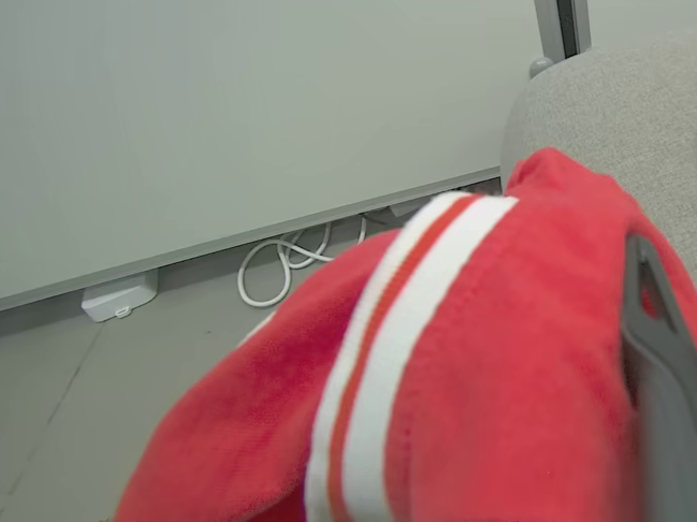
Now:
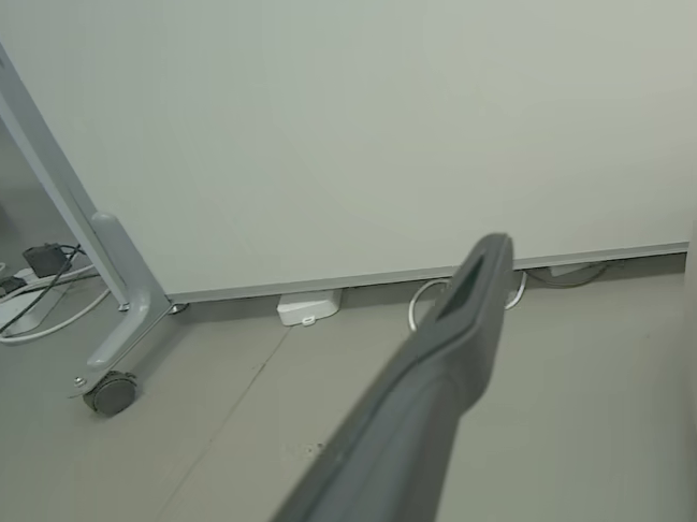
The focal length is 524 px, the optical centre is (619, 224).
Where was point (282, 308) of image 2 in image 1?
[88, 304]
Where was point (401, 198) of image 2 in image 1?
[192, 157]
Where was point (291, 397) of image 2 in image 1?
[116, 395]
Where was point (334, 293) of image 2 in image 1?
[147, 277]
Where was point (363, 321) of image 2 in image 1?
[192, 300]
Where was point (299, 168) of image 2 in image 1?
[55, 141]
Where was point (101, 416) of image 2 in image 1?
out of view
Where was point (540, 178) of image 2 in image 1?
[351, 113]
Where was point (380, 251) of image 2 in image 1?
[185, 221]
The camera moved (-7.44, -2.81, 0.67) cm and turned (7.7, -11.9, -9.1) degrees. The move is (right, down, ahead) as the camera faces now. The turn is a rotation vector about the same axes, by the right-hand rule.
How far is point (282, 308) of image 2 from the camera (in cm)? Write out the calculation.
Match in image 1: (88, 304)
Lens distortion: too large to triangulate
Depth by eye: about 88.3 cm
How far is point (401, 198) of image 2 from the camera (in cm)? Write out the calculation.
Match in image 1: (192, 157)
Lens distortion: too large to triangulate
Depth by eye: about 79.6 cm
